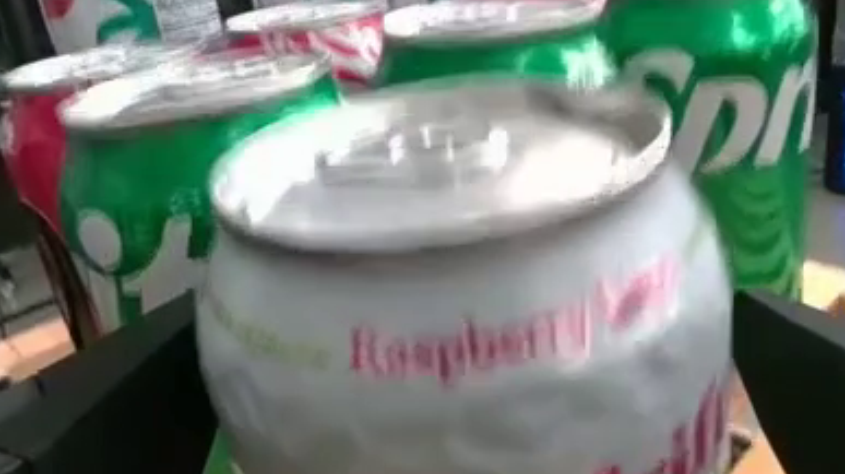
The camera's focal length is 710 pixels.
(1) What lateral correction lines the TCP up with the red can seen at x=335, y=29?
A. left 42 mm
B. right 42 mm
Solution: A
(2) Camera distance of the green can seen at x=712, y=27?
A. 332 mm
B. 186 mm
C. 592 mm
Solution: B
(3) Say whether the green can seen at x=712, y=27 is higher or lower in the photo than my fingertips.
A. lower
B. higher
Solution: B
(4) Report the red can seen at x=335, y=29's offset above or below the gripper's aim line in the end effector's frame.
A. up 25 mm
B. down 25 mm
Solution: A
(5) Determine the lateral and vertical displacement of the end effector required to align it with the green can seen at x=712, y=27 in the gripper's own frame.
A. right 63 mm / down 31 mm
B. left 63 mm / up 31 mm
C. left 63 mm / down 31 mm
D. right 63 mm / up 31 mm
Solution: D
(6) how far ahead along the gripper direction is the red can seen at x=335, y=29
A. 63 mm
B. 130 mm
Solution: B
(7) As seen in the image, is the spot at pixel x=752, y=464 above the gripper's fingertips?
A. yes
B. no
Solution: B
